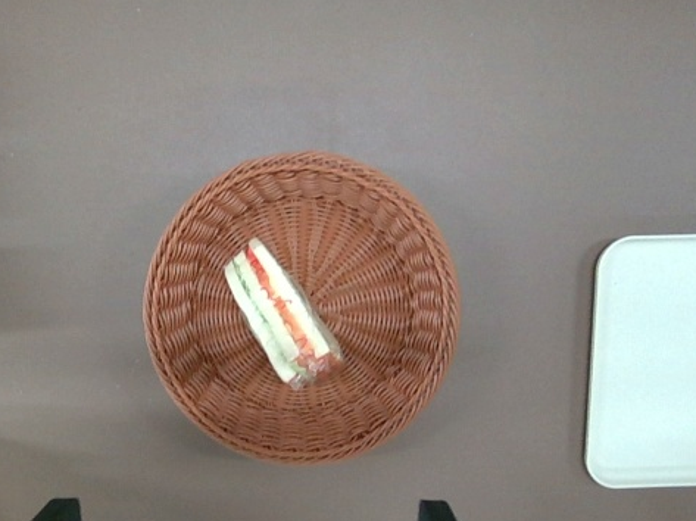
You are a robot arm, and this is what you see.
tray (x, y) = 683,364
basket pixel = 411,259
